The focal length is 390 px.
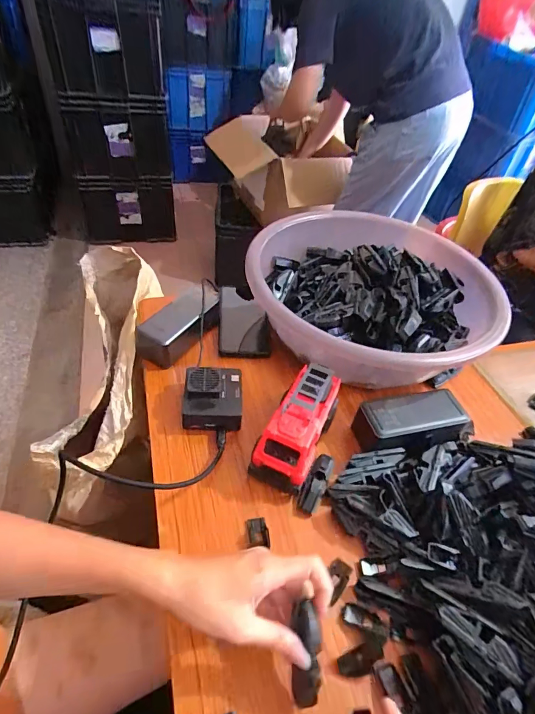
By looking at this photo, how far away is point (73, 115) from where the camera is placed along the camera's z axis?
1810 mm

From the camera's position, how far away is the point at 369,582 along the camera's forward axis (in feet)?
1.186

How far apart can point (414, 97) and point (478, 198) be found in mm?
388

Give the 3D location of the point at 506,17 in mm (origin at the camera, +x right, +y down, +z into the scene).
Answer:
(1095, -1559, 1786)

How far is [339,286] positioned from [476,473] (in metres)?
0.311

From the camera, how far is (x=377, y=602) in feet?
1.191

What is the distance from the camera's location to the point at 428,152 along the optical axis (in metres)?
1.139

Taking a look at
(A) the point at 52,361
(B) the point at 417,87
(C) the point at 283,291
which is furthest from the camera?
(A) the point at 52,361

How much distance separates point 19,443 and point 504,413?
1272mm

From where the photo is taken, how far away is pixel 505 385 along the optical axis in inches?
23.24

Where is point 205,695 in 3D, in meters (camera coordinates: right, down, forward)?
(-0.048, 0.264, 0.303)

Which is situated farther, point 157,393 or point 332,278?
point 332,278

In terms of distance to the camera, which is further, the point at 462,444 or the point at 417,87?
the point at 417,87

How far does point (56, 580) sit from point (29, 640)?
24.3 cm

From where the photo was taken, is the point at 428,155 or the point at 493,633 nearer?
the point at 493,633

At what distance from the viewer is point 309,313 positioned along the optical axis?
557 millimetres

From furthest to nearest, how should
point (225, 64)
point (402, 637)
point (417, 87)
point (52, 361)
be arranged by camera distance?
1. point (225, 64)
2. point (52, 361)
3. point (417, 87)
4. point (402, 637)

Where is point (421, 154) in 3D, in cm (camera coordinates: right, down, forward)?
(45.2, -59.7, 114.5)

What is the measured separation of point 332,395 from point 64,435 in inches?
12.66

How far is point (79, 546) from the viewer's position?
301 millimetres

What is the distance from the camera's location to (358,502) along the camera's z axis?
39.3 centimetres

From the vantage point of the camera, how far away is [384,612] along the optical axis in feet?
1.171

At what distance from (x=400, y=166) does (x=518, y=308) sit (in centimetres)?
56.5
